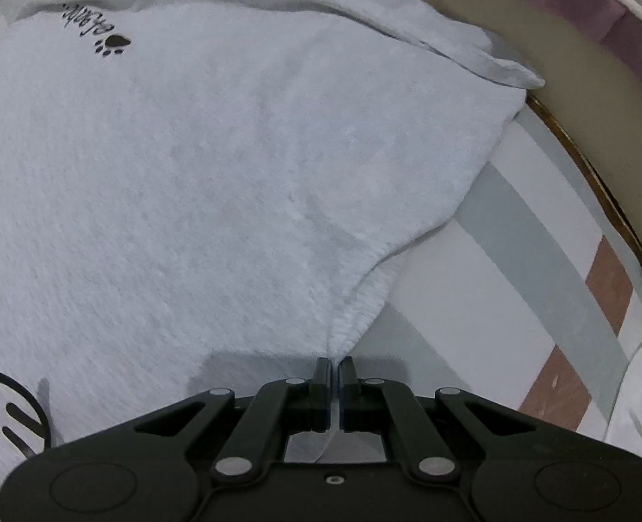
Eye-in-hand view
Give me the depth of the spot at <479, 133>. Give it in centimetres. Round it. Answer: 23 cm
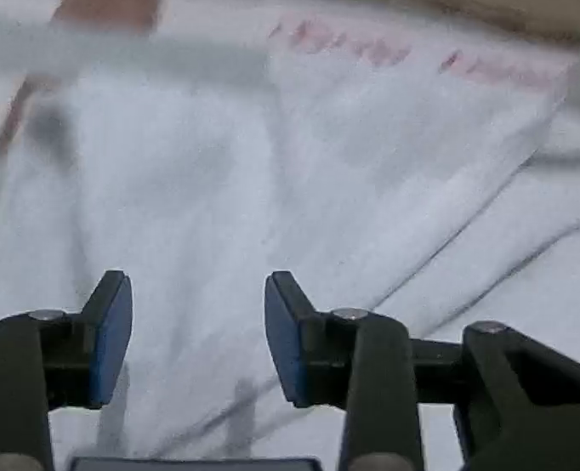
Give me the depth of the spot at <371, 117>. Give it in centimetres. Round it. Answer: 32 cm
